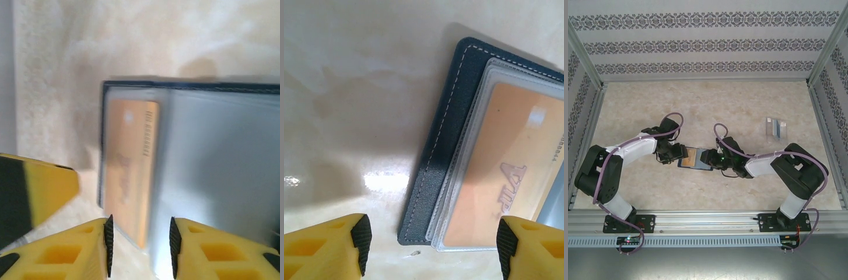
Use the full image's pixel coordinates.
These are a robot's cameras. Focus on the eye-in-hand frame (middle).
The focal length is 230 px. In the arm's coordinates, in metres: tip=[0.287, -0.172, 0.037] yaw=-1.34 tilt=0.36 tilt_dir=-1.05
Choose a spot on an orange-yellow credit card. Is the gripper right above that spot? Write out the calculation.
Orange-yellow credit card: pixel (514, 180)
Spot straight below the gripper: (418, 196)
Offset right in the image ≈ 0.048 m
Offset up in the image ≈ 0.006 m
Image right, in the arm's axes = (cos(yaw), sin(yaw)) = (cos(-1.34), sin(-1.34)) = (0.229, -0.973)
Image up, in the arm's axes = (-sin(yaw), cos(yaw)) = (0.973, 0.229)
Move = offset right × image right + offset up × image up = 0.048 × (0.229, -0.973) + 0.006 × (0.973, 0.229) = (0.017, -0.045) m
New position = tip + move = (0.287, -0.172) + (0.017, -0.045) = (0.304, -0.217) m
Distance to move = √(0.017² + (-0.045)²) = 0.048 m
Lined up (within 0.02 m)? 0.048 ≥ 0.02, so no
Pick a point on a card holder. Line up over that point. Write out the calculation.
Card holder: pixel (437, 158)
Spot straight below the gripper: (418, 196)
Offset right in the image ≈ 0.010 m
Offset up in the image ≈ 0.019 m
Image right, in the arm's axes = (cos(yaw), sin(yaw)) = (cos(-1.34), sin(-1.34)) = (0.229, -0.973)
Image up, in the arm's axes = (-sin(yaw), cos(yaw)) = (0.973, 0.229)
Move = offset right × image right + offset up × image up = 0.010 × (0.229, -0.973) + 0.019 × (0.973, 0.229) = (0.021, -0.005) m
New position = tip + move = (0.287, -0.172) + (0.021, -0.005) = (0.308, -0.177) m
Distance to move = √(0.021² + (-0.005)²) = 0.022 m
Lined up before moving (within 0.02 m)? 0.022 ≥ 0.02, so no
